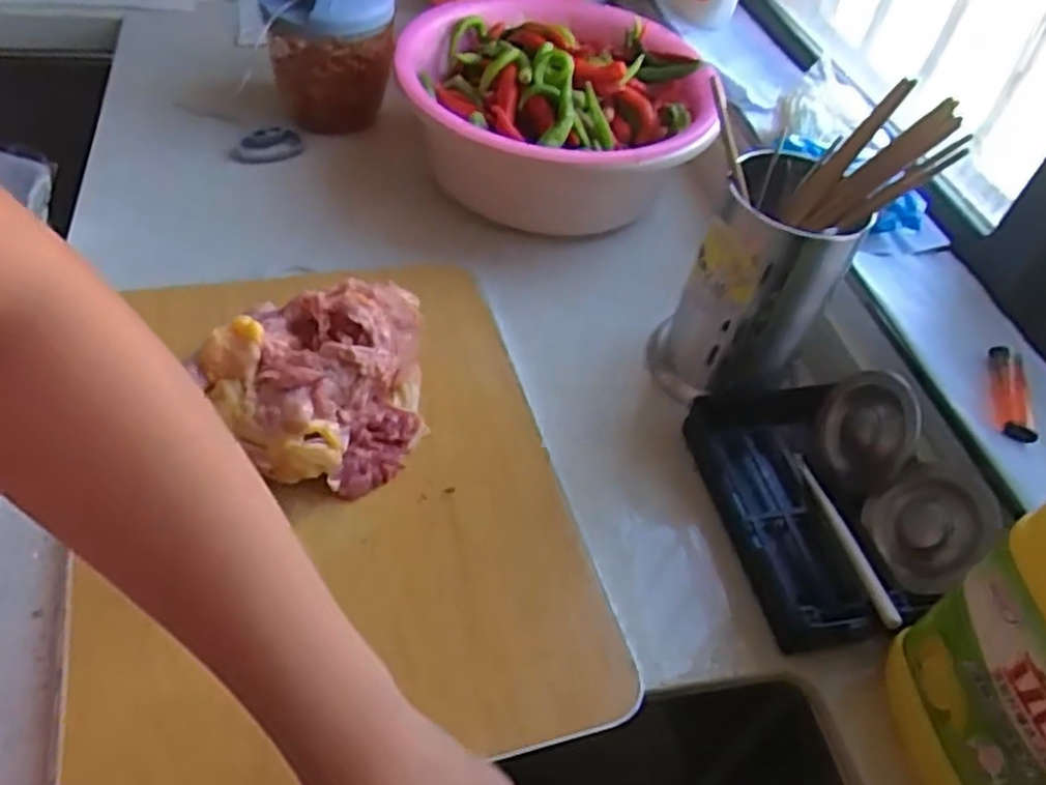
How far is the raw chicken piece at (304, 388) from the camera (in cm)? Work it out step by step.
Endpoints: (186, 367), (421, 369)
Real span ≈ 15.3 cm
Span in the image = √((421 - 186)² + (369 - 367)²) = 235 px
Focal length ≈ 800 px
Distance from the camera = focal length × real span / span in the image = 800 × 15.3 / 235 = 52.1 cm
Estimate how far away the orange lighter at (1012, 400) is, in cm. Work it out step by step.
Endpoints: (1002, 345), (1020, 443)
Real span ≈ 6.8 cm
Span in the image = √((1020 - 1002)² + (443 - 345)²) = 100 px
Distance from the camera = focal length × real span / span in the image = 800 × 6.8 / 100 = 54.4 cm
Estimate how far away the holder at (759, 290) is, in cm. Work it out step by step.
Endpoints: (810, 157), (678, 398)
Real span ≈ 20.4 cm
Span in the image = √((810 - 678)² + (398 - 157)²) = 275 px
Distance from the camera = focal length × real span / span in the image = 800 × 20.4 / 275 = 59.3 cm
